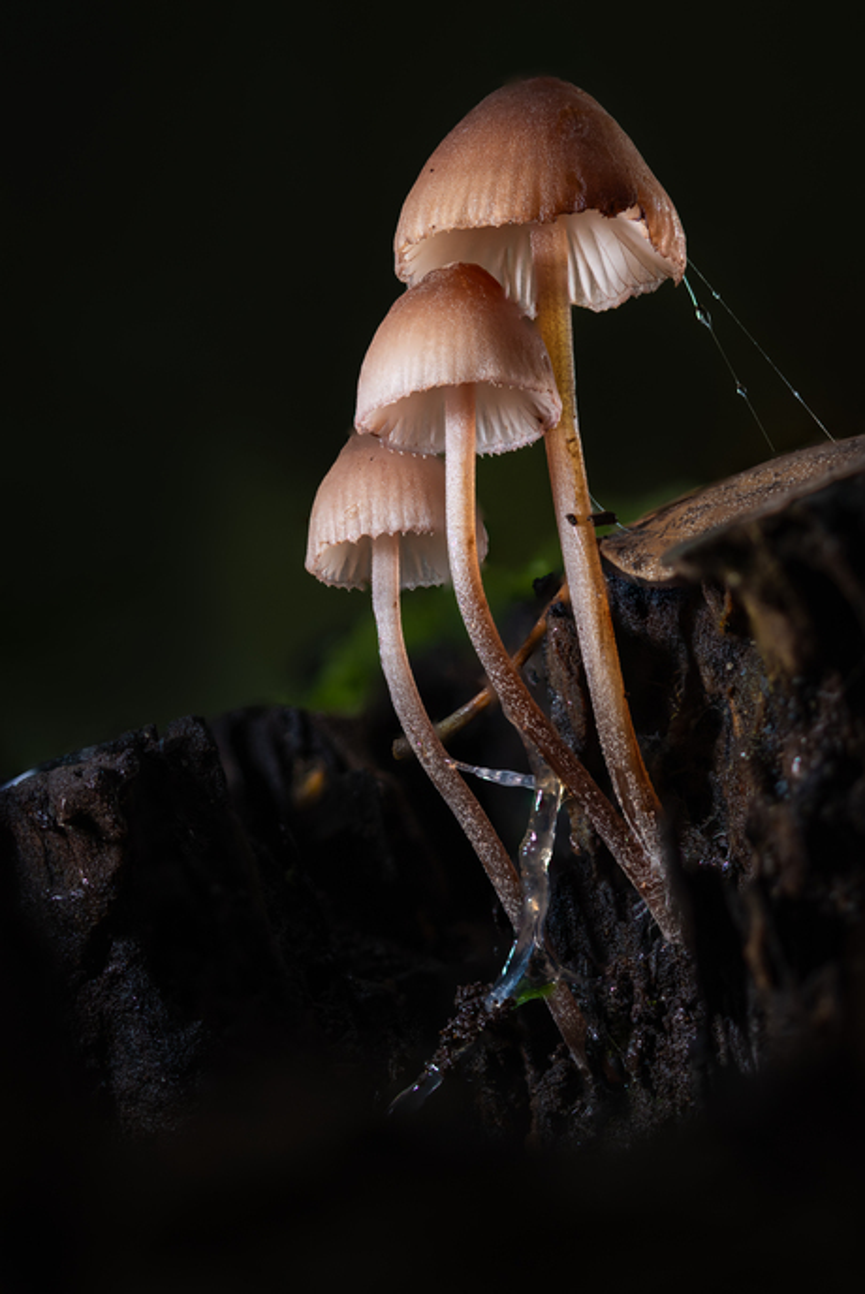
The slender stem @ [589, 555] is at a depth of 8 centimetres.
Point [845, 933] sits 5 centimetres from the camera.
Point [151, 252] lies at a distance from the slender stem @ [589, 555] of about 7 centimetres.
